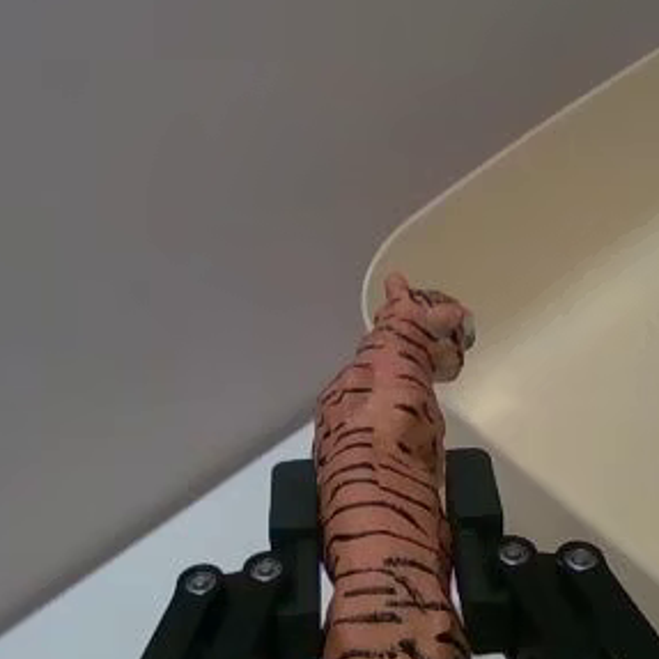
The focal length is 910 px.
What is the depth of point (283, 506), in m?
0.161
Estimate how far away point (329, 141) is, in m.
0.318
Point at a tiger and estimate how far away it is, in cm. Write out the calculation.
Pixel: (391, 513)
Edges: (317, 476), (443, 477)
Size in the image = sqrt((443 - 317)**2 + (477 - 476)**2) = 126 px
Real size ~ 2.2 cm
Depth = focal length * real size / size in the image = 910 * 2.2 / 126 = 15.9 cm
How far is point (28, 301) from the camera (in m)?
0.282
